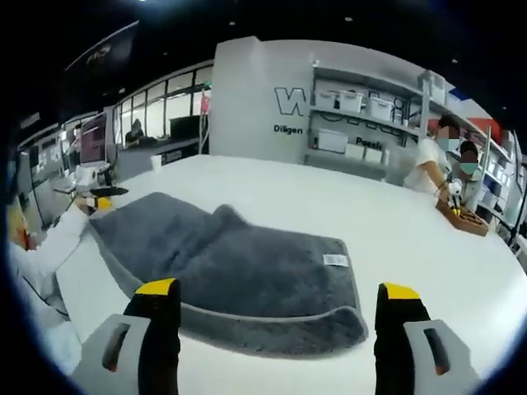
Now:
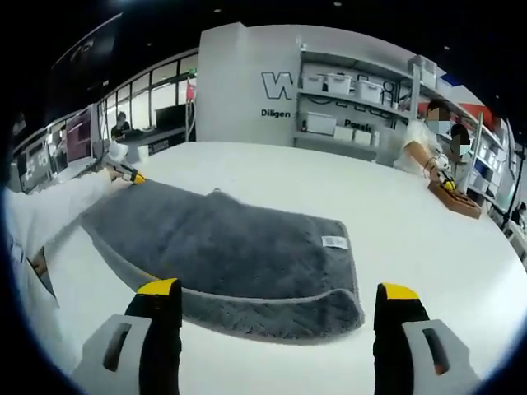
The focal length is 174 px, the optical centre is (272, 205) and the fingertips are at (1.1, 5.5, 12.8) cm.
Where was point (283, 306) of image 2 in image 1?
[291, 324]
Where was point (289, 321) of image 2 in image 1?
[297, 338]
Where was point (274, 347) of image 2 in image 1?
[281, 362]
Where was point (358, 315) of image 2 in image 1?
[363, 331]
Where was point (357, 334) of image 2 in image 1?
[362, 347]
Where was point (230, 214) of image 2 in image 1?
[236, 230]
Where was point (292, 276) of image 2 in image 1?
[296, 294]
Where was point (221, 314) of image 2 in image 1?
[231, 333]
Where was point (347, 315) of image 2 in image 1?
[353, 331]
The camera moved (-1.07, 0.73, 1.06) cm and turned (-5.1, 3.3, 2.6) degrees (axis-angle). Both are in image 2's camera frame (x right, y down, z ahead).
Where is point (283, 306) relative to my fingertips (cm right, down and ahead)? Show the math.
In image 1: (291, 324)
Lens distortion: too large to triangulate
Estimated depth ~ 20.1 cm
Right of the camera ~ 1.4 cm
Down from the camera ~ 13.3 cm
From the fingertips = (right, down, depth) - fingertips = (1.4, 13.3, 20.1) - (1.1, 5.5, 12.8) = (0.3, 7.8, 7.3) cm
Between the fingers? no
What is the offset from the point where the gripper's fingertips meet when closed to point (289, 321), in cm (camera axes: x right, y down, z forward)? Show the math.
In image 1: (297, 338)
Lens distortion: too large to triangulate
Estimated depth ~ 18.3 cm
Right of the camera ~ 2.1 cm
Down from the camera ~ 14.5 cm
From the fingertips = (right, down, depth) - fingertips = (2.1, 14.5, 18.3) - (1.1, 5.5, 12.8) = (1.0, 9.0, 5.5) cm
Between the fingers? no
